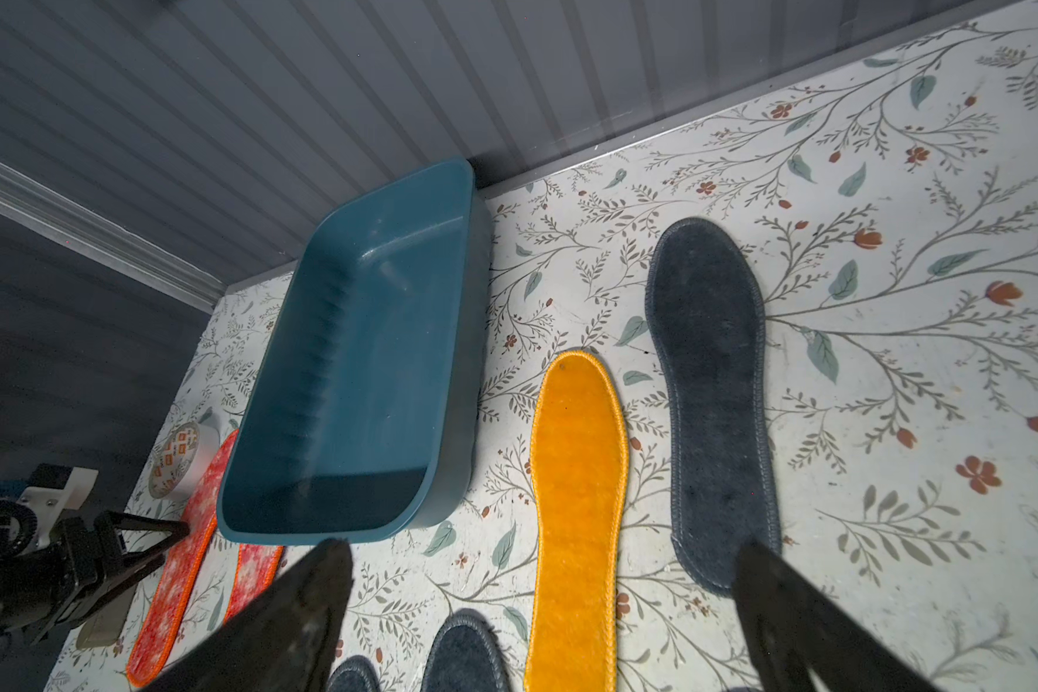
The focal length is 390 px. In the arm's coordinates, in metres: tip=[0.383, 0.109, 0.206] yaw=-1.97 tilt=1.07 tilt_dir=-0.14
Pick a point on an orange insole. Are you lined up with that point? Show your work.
Orange insole: at (580, 440)
Going straight down, the gripper lands at: (674, 585)
Error right in the picture ≈ -0.055 m
Error up in the picture ≈ 0.089 m
Picture right, in the arm's axes = (cos(yaw), sin(yaw)) = (cos(-1.97), sin(-1.97)) = (-0.389, -0.921)
Picture up, in the arm's axes = (-sin(yaw), cos(yaw)) = (0.921, -0.389)
Move = error right × picture right + error up × picture up = -0.055 × (-0.389, -0.921) + 0.089 × (0.921, -0.389) = (0.103, 0.016) m
Goal = tip + move = (0.383, 0.109) + (0.103, 0.016) = (0.486, 0.125) m
Length of the move = √(0.103² + 0.016²) = 0.104 m
Lined up (within 0.02 m)? 0.104 ≥ 0.02, so no
